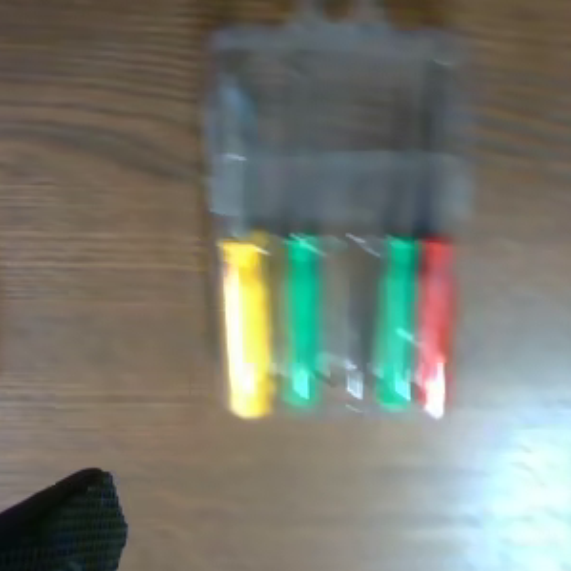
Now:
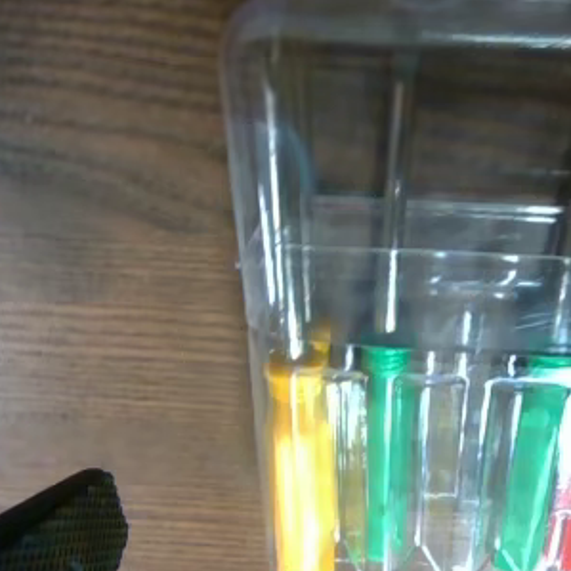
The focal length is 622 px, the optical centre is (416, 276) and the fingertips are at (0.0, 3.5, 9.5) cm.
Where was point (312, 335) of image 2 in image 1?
[253, 226]
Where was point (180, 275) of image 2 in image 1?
[167, 209]
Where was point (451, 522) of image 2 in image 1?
[347, 357]
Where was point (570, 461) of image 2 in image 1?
[417, 306]
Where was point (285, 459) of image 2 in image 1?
[233, 305]
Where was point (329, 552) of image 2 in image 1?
[265, 381]
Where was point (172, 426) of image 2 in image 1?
[158, 323]
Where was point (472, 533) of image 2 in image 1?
[360, 365]
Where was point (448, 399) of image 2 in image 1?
[339, 268]
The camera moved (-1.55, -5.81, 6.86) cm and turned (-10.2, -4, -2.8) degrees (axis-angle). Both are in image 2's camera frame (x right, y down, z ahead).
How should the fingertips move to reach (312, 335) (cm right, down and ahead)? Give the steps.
In image 1: (253, 226)
Lens distortion: small
With the camera's turn undone = (253, 226) rotated by (10.2, 4, 2.8) degrees = (300, 106)
Parallax in y = 106 - 335 = -229 px
Pixels from centre = 106 - 276 = -170 px
Depth = (focal length · move down - pixels from centre · move ahead) / parallax = (622 · (-5.81) - (-170) · 6.86) / (-229) = (-3613.82 - (-1166.2)) / (-229) = -2447.62 / (-229) = 10.7 cm
Right of the camera = (x - centre x) · depth / focal length = (312 - 416) · 10.7 / 622 = -1.8 cm
Down from the camera = (y - centre y) · depth / focal length = (335 - 276) · 10.7 / 622 = 1.0 cm
Offset = (right, down, depth) - fingertips = (-1.8, 1.0, 10.7) - (0.0, 3.5, 9.5) = (-1.8, -2.5, 1.2) cm
Would the fingertips close on that exact spot? no
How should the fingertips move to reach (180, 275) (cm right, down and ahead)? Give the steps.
In image 1: (167, 209)
Lens distortion: small
With the camera's turn undone = (167, 209) rotated by (10.2, 4, 2.8) degrees = (214, 85)
Parallax in y = 85 - 275 = -190 px
Pixels from centre = 85 - 276 = -191 px
Depth = (focal length · move down - pixels from centre · move ahead) / parallax = (622 · (-5.81) - (-191) · 6.86) / (-190) = (-3613.82 - (-1310.26)) / (-190) = -2303.56 / (-190) = 12.1 cm
Right of the camera = (x - centre x) · depth / focal length = (180 - 416) · 12.1 / 622 = -4.6 cm
Down from the camera = (y - centre y) · depth / focal length = (275 - 276) · 12.1 / 622 = 0.0 cm
Offset = (right, down, depth) - fingertips = (-4.6, 0.0, 12.1) - (0.0, 3.5, 9.5) = (-4.6, -3.5, 2.6) cm
Would the fingertips close on that exact spot? no
